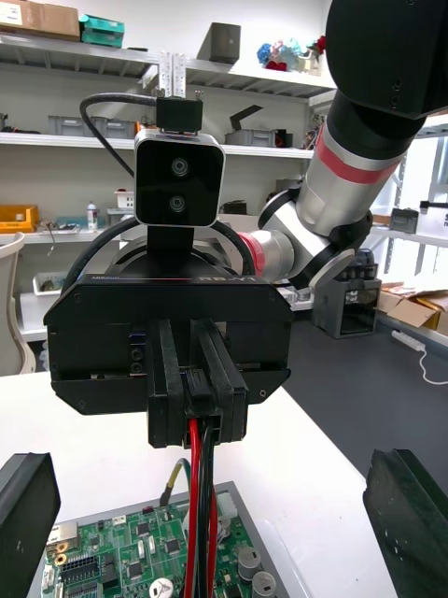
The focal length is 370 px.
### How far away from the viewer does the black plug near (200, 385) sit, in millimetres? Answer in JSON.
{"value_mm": 118}

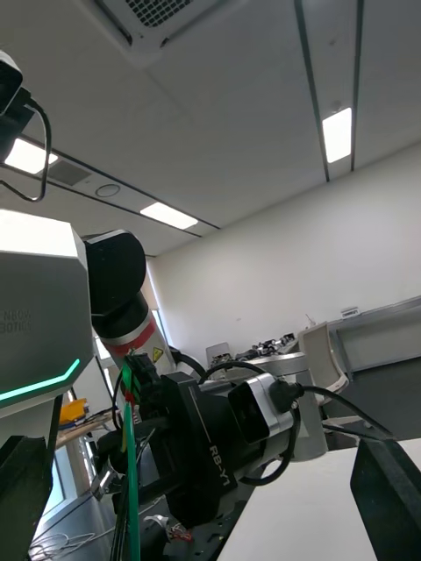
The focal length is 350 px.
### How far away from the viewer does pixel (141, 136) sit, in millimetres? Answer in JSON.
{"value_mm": 2570}

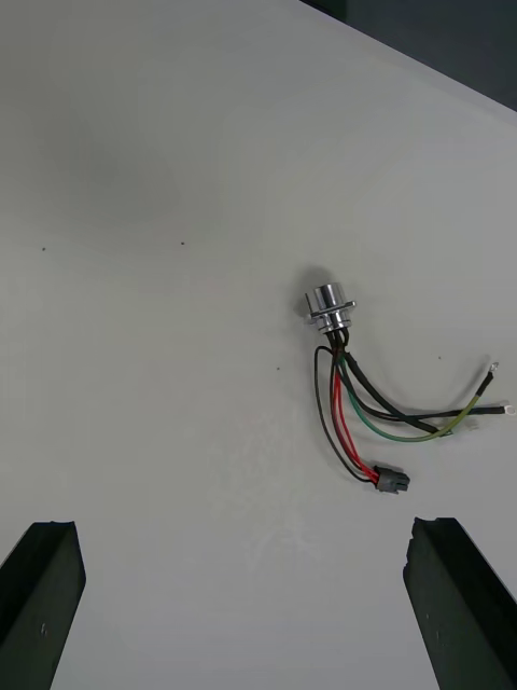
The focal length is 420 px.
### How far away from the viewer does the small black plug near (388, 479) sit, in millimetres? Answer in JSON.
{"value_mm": 315}

